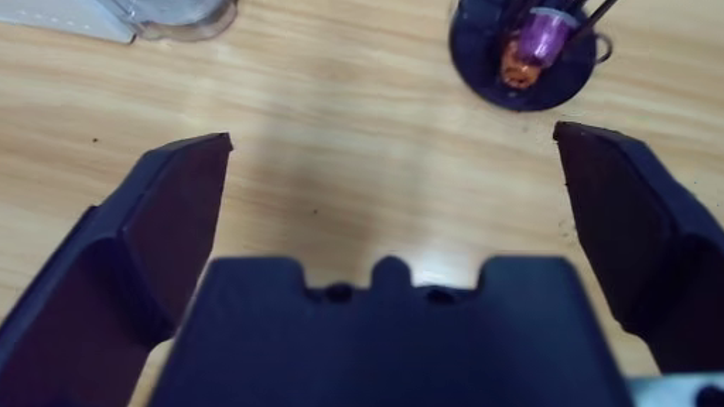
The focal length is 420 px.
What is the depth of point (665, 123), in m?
0.32
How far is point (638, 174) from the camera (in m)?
0.08
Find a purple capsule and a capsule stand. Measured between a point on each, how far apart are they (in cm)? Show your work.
Purple capsule: at (542, 38), depth ≈ 24.8 cm
Capsule stand: at (480, 33), depth ≈ 31.4 cm
Gap across the image ≈ 3.2 cm
Depth gap = 31.4 - 24.8 = 6.6 cm
Total distance = √(gap across the image² + depth gap²) = √(3.2² + 6.6²) = 7.3 cm
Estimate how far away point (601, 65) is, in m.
0.32
